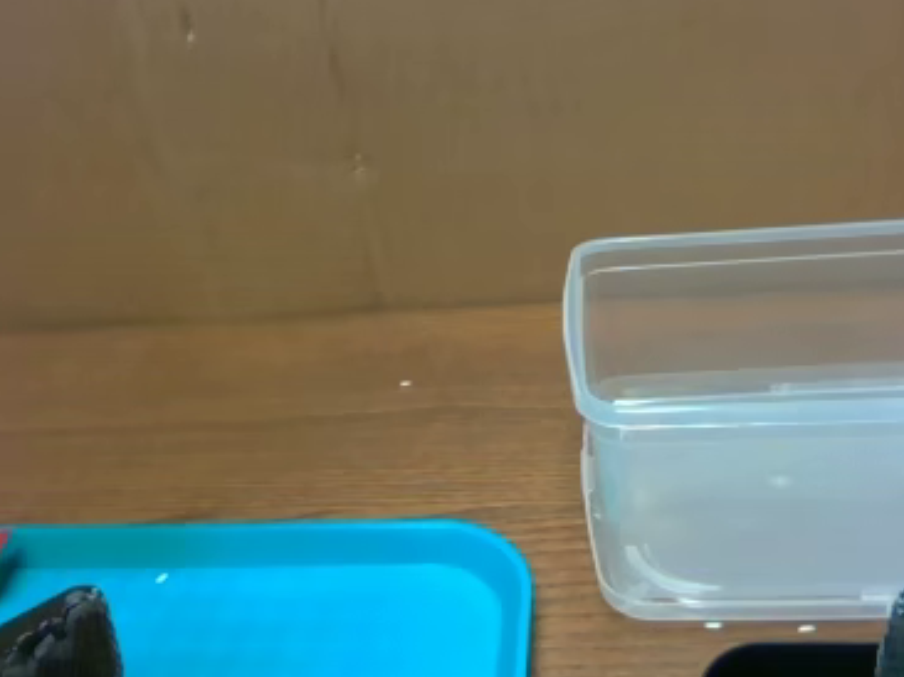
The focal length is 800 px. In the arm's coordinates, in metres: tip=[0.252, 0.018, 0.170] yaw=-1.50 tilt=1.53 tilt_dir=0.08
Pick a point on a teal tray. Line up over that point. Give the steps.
Teal tray: at (322, 638)
Going straight down, the gripper lands: below the picture
Gap right in the picture ≈ -0.094 m
Gap up in the picture ≈ 0.178 m
Picture right, in the arm's axes = (cos(yaw), sin(yaw)) = (cos(-1.50), sin(-1.50)) = (0.071, -0.997)
Picture up, in the arm's axes = (-sin(yaw), cos(yaw)) = (0.997, 0.071)
Move = gap right * picture right + gap up * picture up = -0.094 * (0.071, -0.997) + 0.178 * (0.997, 0.071) = (0.171, 0.106) m
New position = tip + move = (0.252, 0.018) + (0.171, 0.106) = (0.423, 0.124) m
Distance to move = sqrt(0.171^2 + 0.106^2) = 0.201 m
Lined up before moving (within 0.02 m)? 0.201 >= 0.02, so no
